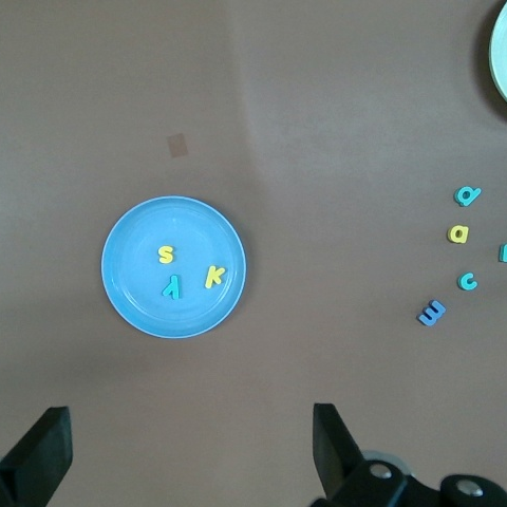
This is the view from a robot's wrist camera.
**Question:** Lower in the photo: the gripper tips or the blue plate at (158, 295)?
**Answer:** The gripper tips.

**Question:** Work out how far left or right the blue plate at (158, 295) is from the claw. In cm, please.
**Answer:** 7.7 centimeters left.

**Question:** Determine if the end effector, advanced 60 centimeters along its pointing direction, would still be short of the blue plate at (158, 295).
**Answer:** Nope.

